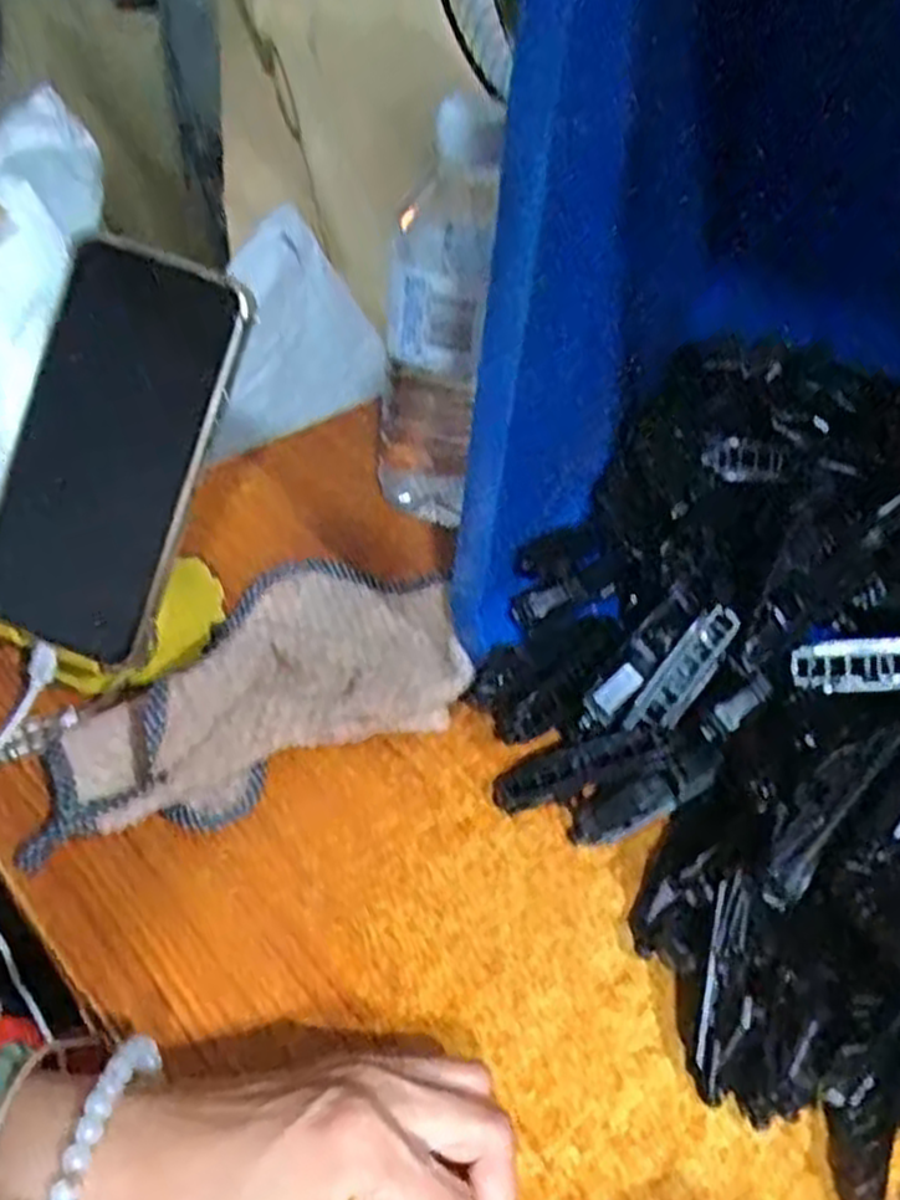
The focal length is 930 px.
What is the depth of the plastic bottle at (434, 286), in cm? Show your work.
Opposite edges: (465, 94), (411, 516)
Real span ≈ 21.9 cm
Span in pixels = √((465 - 411)² + (516 - 94)²) = 425 px
Depth = focal length × real span / span in pixels = 930 × 21.9 / 425 = 47.9 cm
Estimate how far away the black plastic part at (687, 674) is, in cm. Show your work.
Opposite edges: (726, 607), (631, 729)
Real span ≈ 6.8 cm
Span in pixels = √((726 - 631)² + (729 - 607)²) = 155 px
Depth = focal length × real span / span in pixels = 930 × 6.8 / 155 = 40.8 cm
